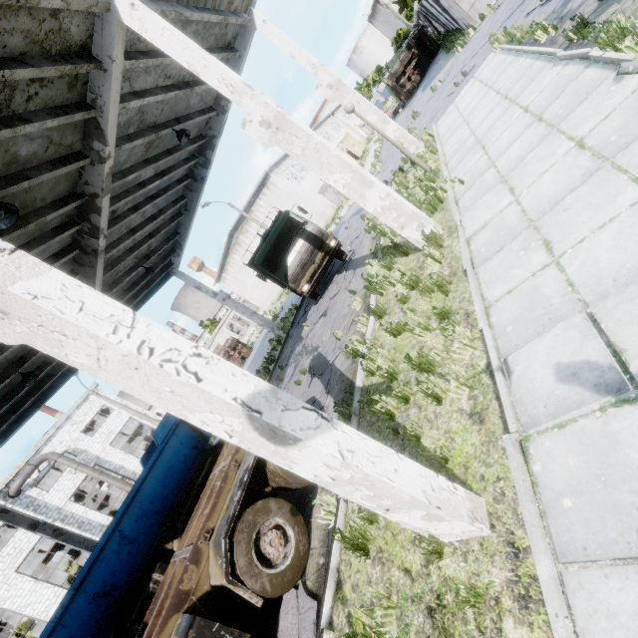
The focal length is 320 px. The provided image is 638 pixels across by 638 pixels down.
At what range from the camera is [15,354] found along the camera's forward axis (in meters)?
10.2

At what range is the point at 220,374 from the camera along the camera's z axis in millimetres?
2391

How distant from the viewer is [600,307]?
2.98 meters

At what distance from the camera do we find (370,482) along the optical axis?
2.66 metres

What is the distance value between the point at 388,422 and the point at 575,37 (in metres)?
8.56

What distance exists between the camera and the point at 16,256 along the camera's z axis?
213 cm

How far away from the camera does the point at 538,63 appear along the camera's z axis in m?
7.55

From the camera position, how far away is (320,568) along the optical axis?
183 inches

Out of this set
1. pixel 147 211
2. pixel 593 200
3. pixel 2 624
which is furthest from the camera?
pixel 2 624

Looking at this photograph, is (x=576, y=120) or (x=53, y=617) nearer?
(x=576, y=120)

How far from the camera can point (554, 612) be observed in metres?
2.07

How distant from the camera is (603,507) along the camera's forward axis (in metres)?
2.25

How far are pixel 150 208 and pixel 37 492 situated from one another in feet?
81.0

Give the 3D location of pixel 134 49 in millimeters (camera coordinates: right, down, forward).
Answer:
(-4296, -6264, 7410)

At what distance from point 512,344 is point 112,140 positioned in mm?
9442

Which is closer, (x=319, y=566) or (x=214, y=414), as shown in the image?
(x=214, y=414)

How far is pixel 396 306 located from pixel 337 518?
4.40m

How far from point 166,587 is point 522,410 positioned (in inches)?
227

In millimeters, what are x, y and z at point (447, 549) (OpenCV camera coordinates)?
(1244, 2241, 3098)

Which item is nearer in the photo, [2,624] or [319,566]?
[319,566]

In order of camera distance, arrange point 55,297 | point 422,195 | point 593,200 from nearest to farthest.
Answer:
point 55,297 → point 593,200 → point 422,195

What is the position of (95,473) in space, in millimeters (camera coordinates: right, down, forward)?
(-17693, 12176, 25219)

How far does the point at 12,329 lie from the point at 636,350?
15.5 ft
